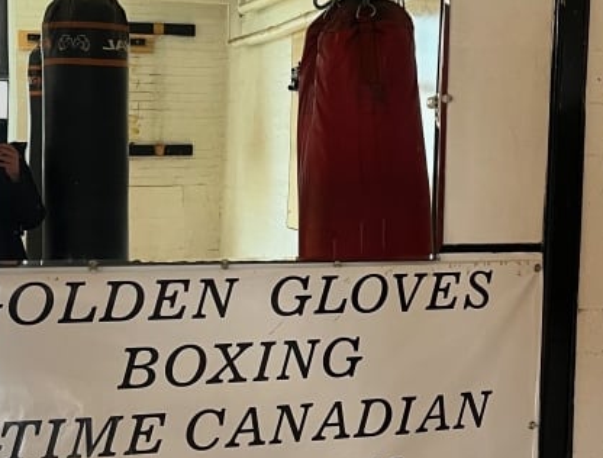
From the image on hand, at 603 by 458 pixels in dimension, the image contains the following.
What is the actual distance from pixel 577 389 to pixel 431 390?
32cm

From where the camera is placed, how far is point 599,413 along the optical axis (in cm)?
211

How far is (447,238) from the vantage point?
1.99m

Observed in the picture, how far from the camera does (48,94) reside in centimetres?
181

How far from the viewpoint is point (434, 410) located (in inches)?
78.5

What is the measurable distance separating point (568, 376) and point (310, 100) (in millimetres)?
718

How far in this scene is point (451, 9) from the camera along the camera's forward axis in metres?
1.97

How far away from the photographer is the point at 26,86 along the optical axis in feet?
5.88

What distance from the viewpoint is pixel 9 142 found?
1.79 m

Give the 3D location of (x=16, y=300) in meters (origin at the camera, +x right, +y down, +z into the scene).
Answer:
(-0.45, 0.11, 1.80)

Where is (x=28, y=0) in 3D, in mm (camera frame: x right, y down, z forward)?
(-428, -359, 1796)

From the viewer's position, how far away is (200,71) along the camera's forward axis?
1.85m

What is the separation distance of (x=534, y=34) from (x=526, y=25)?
0.9 inches

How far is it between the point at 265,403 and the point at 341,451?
0.17 metres

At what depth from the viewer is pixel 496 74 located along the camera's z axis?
2006 millimetres

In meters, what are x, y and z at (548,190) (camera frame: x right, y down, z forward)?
(0.46, -0.07, 2.05)

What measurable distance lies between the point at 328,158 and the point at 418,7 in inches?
12.4

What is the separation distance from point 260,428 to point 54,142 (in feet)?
1.93
